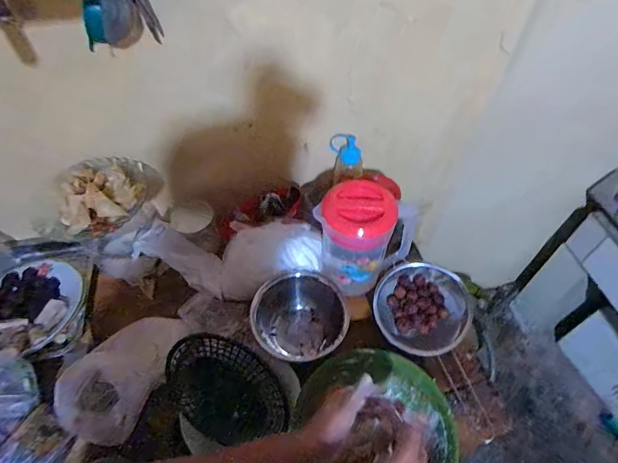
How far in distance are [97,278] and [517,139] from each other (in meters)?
1.567

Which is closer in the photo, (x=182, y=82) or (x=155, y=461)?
(x=155, y=461)

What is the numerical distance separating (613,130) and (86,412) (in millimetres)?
1786

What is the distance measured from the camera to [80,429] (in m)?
0.649

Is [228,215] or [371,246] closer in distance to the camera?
[371,246]

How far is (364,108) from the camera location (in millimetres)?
805

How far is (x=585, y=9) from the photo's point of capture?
1.289 metres

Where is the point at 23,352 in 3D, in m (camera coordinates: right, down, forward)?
(-0.503, 0.214, 0.706)

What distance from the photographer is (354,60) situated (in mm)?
731

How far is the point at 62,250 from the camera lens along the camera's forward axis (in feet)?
2.886

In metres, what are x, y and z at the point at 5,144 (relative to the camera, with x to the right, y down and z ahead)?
(-0.759, -0.219, 1.004)

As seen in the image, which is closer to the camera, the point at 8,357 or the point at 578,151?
the point at 8,357

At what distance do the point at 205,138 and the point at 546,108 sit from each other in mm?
1357

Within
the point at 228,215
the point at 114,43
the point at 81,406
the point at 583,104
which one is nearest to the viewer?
the point at 114,43

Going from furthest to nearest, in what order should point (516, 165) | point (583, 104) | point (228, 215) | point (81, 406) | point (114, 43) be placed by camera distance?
point (516, 165), point (583, 104), point (228, 215), point (81, 406), point (114, 43)

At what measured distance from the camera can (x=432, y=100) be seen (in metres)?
0.795

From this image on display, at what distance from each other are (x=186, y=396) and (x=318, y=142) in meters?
0.552

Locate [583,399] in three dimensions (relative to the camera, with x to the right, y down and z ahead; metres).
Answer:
(0.989, 0.605, 1.403)

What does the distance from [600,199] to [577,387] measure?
27.82 inches

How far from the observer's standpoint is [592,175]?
1.491 m

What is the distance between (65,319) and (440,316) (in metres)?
0.717

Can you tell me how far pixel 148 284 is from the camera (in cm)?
84.1

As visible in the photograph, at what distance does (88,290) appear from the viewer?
805 millimetres
